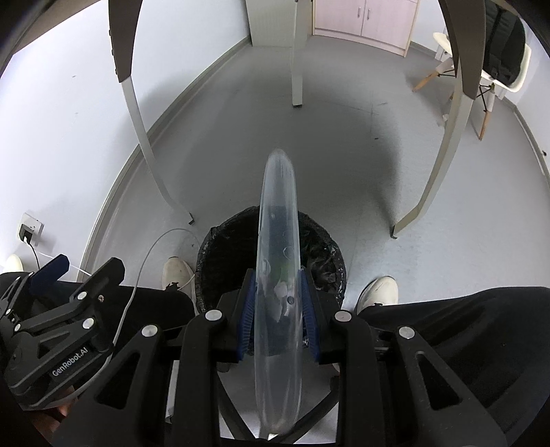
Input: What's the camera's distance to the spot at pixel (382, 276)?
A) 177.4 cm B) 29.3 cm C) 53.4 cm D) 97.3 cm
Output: C
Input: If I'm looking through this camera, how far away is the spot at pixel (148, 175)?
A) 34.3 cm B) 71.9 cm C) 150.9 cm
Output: B
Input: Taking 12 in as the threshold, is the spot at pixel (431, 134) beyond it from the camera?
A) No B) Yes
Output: B
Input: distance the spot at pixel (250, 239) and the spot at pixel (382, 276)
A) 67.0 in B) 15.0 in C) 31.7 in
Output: B
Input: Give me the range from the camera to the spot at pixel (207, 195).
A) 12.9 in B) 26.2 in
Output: B
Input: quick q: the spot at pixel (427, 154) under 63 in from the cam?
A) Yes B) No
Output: A
